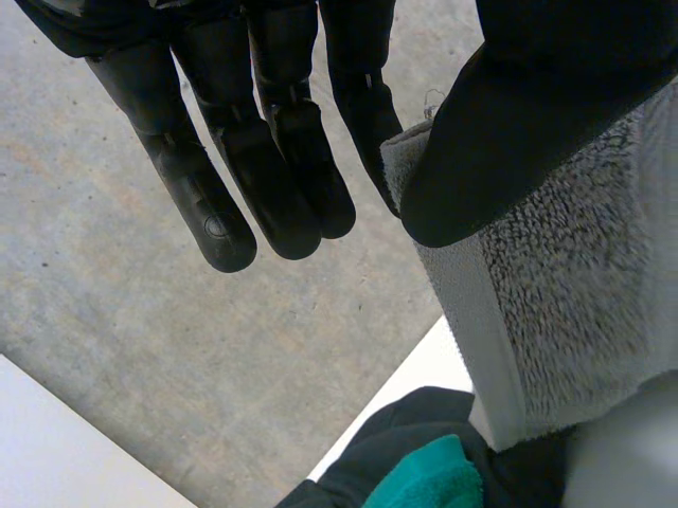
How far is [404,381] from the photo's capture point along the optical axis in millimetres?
553

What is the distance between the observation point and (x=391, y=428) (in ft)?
1.129

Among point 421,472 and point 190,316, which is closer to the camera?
point 421,472

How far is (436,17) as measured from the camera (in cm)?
60.6

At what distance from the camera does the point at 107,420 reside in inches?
22.50

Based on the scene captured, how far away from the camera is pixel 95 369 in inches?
22.41

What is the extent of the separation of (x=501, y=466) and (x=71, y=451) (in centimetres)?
50.3

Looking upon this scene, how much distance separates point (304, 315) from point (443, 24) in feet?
1.548

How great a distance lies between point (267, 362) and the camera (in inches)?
23.23

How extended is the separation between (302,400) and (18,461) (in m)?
0.328

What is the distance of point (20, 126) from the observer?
0.556 metres

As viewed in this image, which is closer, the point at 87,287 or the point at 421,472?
the point at 421,472

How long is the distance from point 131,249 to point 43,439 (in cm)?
24.9

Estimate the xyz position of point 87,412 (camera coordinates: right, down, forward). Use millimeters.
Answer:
(-349, 214, 569)

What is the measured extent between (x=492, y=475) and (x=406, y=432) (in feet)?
0.296

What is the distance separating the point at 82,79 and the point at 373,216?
0.442 metres

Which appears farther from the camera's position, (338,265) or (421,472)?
(338,265)

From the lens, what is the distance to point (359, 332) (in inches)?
23.68

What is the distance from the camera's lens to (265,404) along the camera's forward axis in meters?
0.591

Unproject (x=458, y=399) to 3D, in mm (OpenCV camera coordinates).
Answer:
(98, 118, 344)

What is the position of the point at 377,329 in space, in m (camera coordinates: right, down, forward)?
(0.054, 0.105, 0.604)
